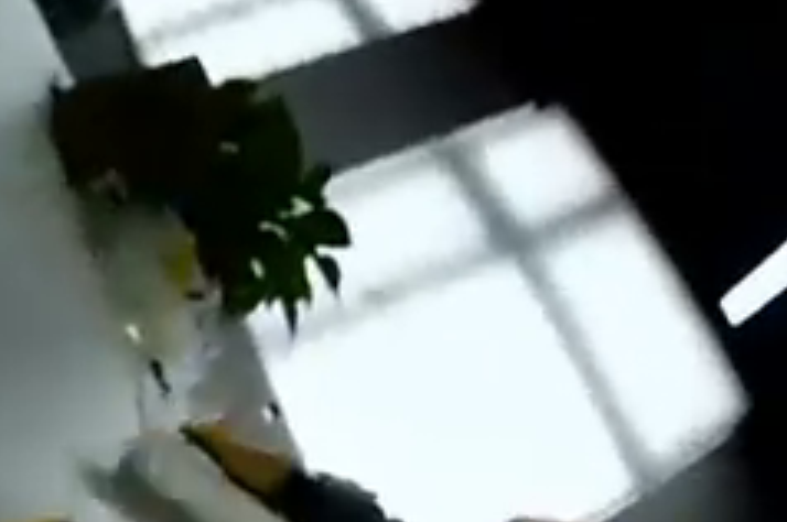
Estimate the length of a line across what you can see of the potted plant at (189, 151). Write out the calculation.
Physical span: about 47.6 cm
Endpoints: (102, 80), (340, 275)
Apparent span = sqrt((340 - 102)^2 + (275 - 80)^2) = 308 px
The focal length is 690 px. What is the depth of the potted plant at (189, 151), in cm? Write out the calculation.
Depth = focal length * physical span / apparent span = 690 * 47.6 / 308 = 106.6 cm
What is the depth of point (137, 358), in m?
0.921
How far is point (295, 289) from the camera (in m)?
1.060
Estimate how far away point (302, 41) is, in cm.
346.4
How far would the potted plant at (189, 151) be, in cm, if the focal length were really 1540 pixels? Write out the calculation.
Depth = focal length * physical span / apparent span = 1540 * 47.6 / 308 = 238.0 cm
